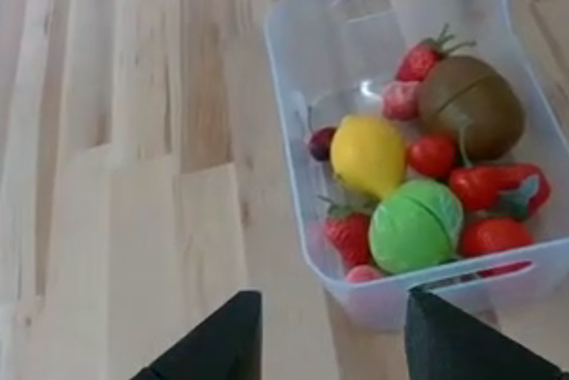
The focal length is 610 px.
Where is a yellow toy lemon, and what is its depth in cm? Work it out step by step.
Location: (367, 142)
Edges: (334, 140), (404, 168)
Size in pixels = √((404 - 334)² + (168 - 140)²) = 75 px
True size ≈ 4.3 cm
Distance from the camera = focal length · true size / size in pixels = 610 · 4.3 / 75 = 35.0 cm
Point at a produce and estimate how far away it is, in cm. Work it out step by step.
Location: (418, 214)
Edges: (371, 226), (460, 226)
Size in pixels = 460 - 371 = 89 px
True size ≈ 4.4 cm
Distance from the camera = focal length · true size / size in pixels = 610 · 4.4 / 89 = 30.2 cm
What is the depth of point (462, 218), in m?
0.313
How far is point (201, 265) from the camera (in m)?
0.375
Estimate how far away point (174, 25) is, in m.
0.488
